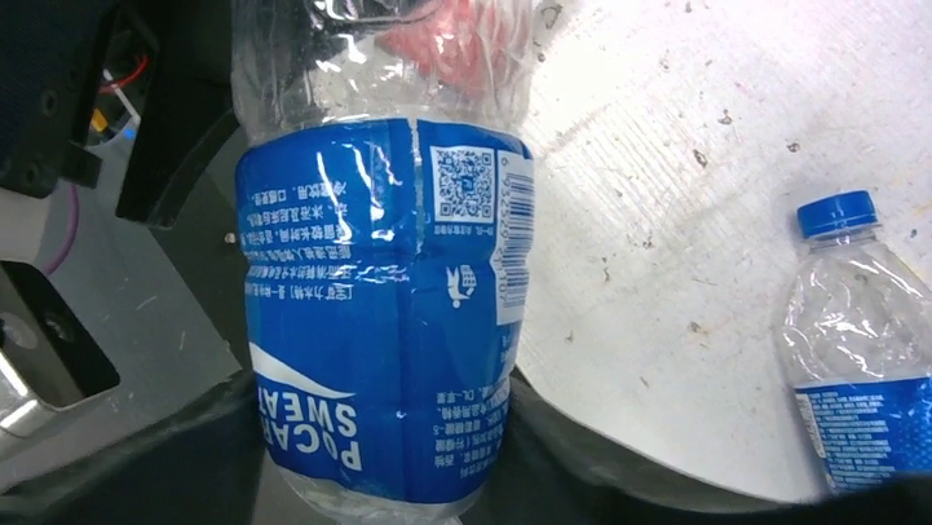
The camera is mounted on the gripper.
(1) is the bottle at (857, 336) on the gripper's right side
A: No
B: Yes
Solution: B: Yes
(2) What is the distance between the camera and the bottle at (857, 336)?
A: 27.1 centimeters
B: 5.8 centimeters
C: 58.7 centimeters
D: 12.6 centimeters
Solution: A: 27.1 centimeters
